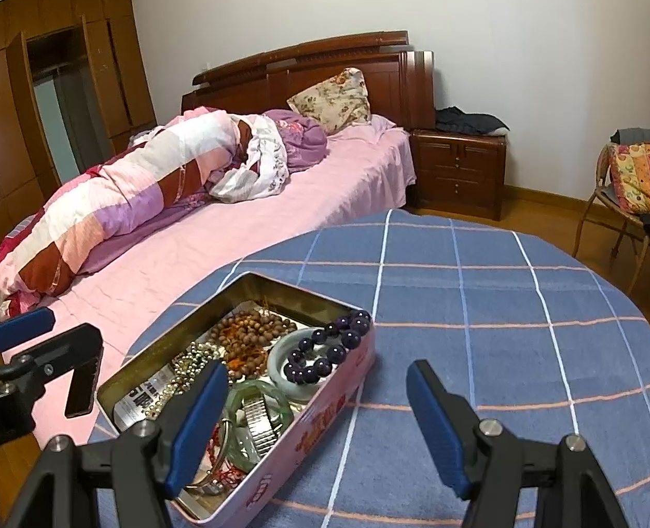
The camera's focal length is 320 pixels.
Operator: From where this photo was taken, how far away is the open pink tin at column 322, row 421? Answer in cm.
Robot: 20.1 centimeters
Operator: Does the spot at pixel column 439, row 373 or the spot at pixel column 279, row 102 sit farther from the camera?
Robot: the spot at pixel column 279, row 102
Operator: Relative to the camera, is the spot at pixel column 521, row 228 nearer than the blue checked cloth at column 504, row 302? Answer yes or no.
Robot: no
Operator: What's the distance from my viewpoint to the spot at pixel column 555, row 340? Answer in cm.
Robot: 23.5 centimeters
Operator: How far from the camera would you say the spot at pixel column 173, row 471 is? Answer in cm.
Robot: 5.8 centimeters
